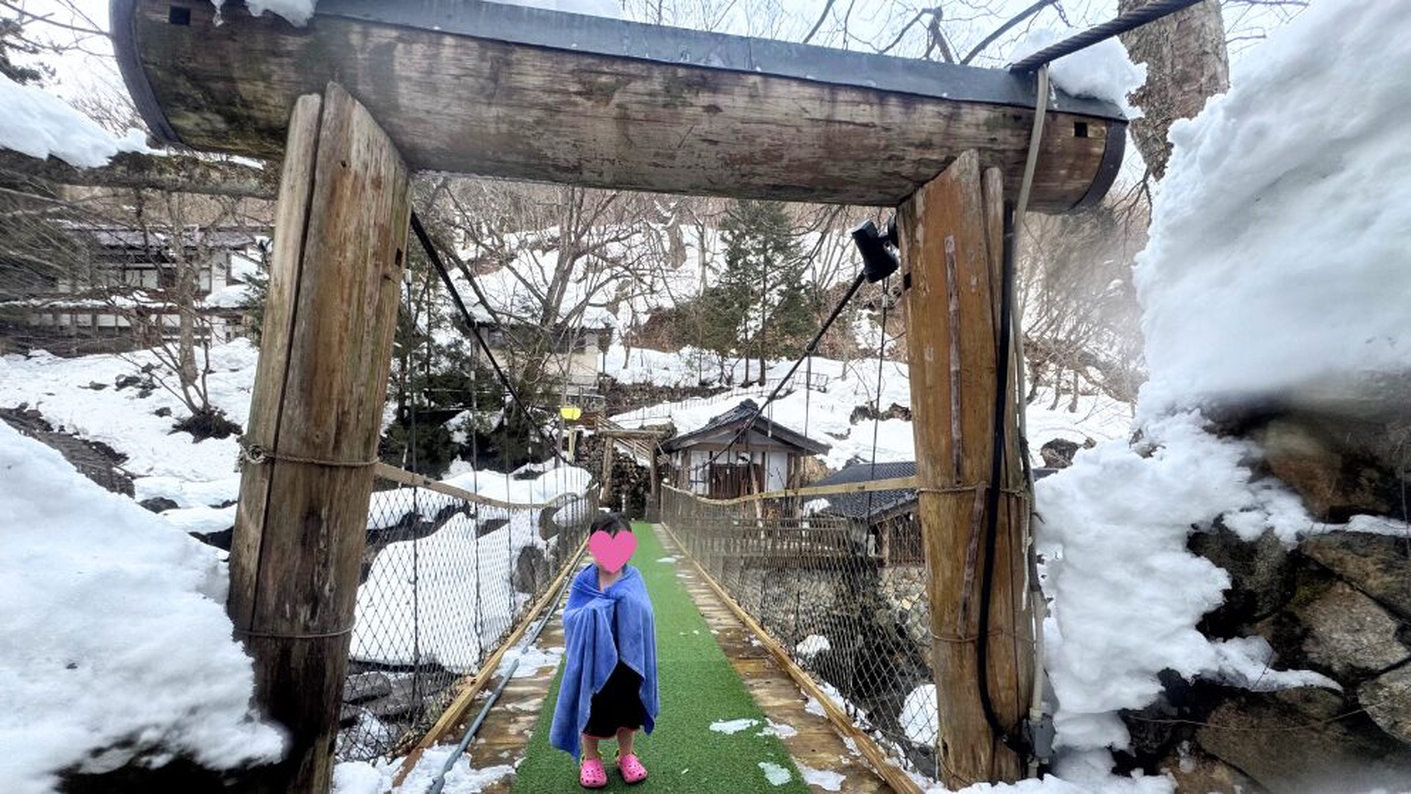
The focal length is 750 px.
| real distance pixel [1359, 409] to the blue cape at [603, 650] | 2.32 metres |
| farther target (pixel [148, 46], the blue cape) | the blue cape |
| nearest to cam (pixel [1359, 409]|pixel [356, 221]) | pixel [1359, 409] |
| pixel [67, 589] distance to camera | 1.51 metres |
